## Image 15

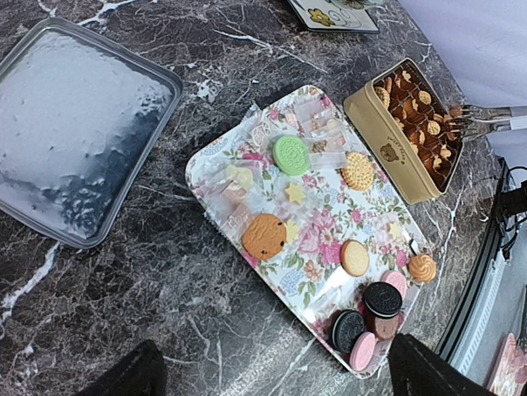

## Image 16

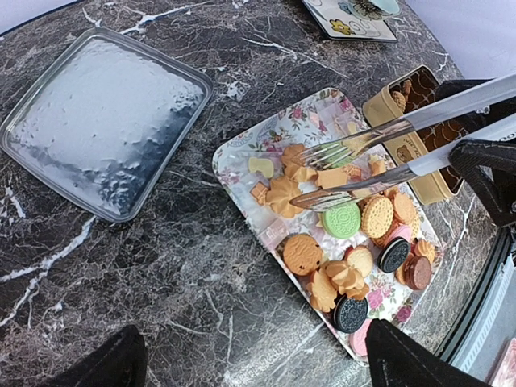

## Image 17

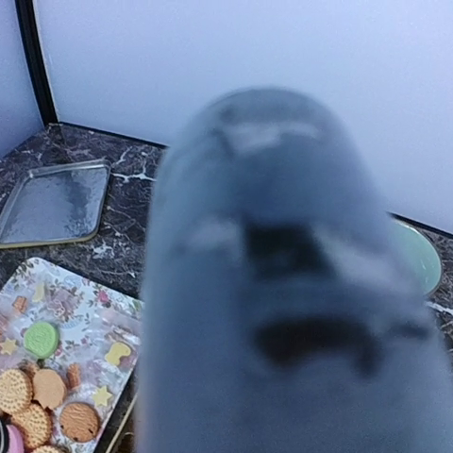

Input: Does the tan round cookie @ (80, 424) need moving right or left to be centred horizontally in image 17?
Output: right
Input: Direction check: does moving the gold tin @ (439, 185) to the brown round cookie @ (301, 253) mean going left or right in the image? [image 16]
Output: left
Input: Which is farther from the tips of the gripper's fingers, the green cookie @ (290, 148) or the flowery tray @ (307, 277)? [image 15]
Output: green cookie
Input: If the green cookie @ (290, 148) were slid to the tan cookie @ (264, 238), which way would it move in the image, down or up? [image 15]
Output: down
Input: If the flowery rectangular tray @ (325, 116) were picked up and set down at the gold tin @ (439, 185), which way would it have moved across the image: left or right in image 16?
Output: right
